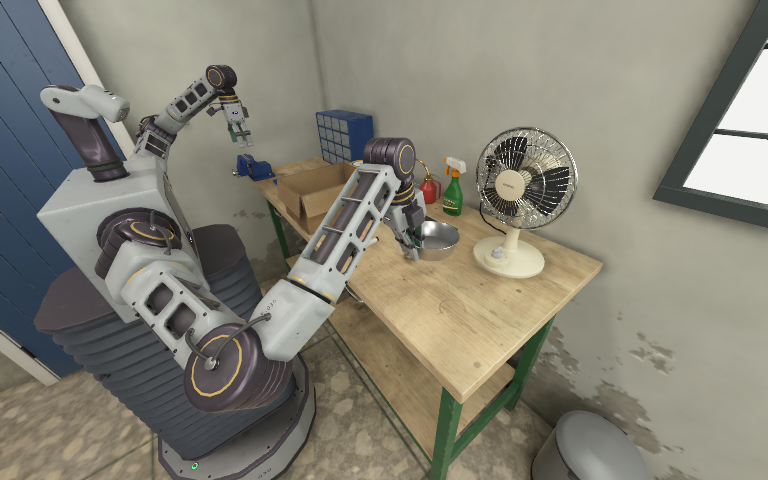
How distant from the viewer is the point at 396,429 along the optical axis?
127.1cm

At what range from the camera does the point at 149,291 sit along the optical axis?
1.406 feet

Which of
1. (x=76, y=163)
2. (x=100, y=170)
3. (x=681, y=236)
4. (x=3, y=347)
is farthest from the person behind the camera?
(x=3, y=347)

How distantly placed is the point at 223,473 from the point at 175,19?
196.7cm

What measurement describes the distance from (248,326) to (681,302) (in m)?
1.03

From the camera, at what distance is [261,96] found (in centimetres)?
165.0

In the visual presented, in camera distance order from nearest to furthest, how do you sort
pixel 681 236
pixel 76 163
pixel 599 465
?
pixel 681 236
pixel 599 465
pixel 76 163

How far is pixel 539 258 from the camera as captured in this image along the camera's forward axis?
83.0cm

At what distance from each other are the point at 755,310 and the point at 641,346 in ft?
0.91

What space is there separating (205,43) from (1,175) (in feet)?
3.42

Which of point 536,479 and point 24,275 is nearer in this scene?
point 536,479

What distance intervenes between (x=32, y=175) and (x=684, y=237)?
2.34 metres

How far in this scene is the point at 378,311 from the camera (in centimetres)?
71.7

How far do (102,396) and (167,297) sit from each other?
173.6 centimetres

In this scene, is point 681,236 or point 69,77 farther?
point 69,77

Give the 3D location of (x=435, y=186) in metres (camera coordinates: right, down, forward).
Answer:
(0.227, -0.235, 1.193)

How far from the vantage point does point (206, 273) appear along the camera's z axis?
728mm

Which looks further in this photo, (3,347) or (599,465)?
(3,347)

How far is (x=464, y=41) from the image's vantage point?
940mm

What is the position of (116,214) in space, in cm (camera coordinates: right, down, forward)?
(-54.2, -5.2, 54.9)

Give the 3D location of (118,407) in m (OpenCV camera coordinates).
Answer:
(-1.379, 0.870, 1.409)

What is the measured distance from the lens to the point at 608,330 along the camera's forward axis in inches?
35.15

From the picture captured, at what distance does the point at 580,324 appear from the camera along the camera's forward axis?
963 millimetres
